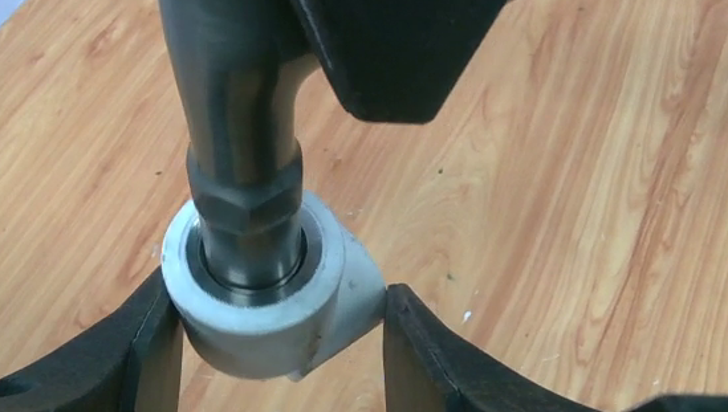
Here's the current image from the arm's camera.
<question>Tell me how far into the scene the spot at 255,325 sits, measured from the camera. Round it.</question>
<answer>I'd estimate 10 cm.</answer>
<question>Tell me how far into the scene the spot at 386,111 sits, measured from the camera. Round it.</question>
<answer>I'd estimate 7 cm.</answer>
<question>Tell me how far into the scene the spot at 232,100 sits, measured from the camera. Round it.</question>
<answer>I'd estimate 7 cm.</answer>
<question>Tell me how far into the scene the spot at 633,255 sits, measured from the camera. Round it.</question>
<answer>I'd estimate 34 cm.</answer>
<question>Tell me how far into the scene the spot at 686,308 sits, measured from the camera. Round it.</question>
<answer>I'd estimate 32 cm.</answer>
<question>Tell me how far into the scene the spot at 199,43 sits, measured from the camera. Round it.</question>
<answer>I'd estimate 6 cm.</answer>
